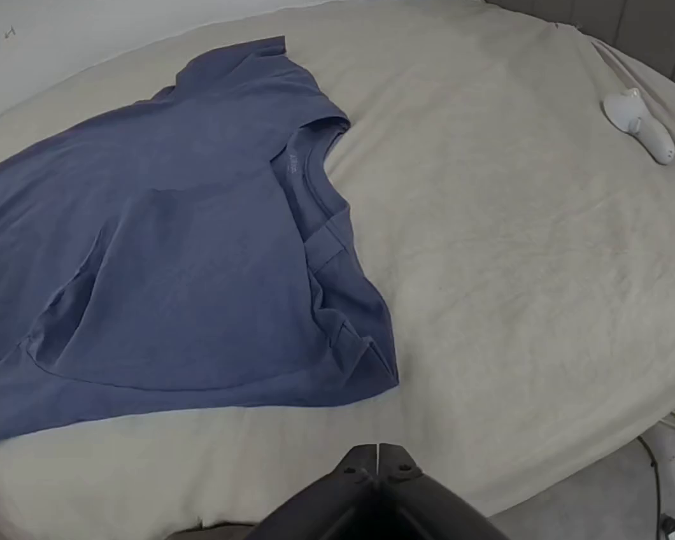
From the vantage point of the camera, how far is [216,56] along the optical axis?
0.503 meters

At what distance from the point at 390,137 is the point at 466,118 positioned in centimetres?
9.5

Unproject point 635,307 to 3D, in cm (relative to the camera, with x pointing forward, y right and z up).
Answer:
(19.9, 21.1, -2.3)

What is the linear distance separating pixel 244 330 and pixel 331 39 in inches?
22.05

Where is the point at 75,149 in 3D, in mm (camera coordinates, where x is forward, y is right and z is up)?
(385, -347, 161)

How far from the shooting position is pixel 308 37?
581mm

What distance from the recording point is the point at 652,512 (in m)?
0.416

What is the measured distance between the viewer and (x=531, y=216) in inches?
10.03

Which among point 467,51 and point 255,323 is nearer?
point 255,323

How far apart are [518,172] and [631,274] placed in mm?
132

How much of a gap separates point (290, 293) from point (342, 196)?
0.318 feet

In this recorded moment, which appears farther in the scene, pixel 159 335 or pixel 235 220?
pixel 235 220

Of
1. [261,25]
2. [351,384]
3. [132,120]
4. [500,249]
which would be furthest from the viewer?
[261,25]

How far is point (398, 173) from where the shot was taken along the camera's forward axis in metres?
0.296

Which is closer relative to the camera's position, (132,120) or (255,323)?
(255,323)

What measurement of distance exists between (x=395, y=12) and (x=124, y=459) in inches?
36.29

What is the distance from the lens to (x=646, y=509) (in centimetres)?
42.5

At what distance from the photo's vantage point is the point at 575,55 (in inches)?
19.13

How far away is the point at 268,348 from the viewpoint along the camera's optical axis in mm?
207

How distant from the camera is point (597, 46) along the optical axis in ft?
1.615

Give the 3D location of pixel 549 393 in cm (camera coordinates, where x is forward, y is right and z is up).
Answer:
(18.0, 12.5, -7.2)

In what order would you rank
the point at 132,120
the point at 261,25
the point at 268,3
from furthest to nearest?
1. the point at 268,3
2. the point at 261,25
3. the point at 132,120

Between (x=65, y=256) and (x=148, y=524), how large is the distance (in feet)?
0.747
